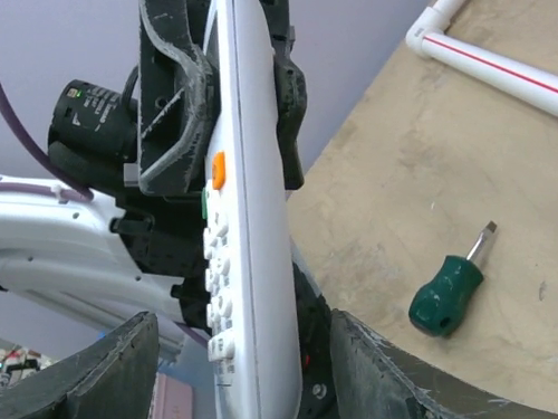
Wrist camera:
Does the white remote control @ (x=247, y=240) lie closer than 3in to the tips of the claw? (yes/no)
yes
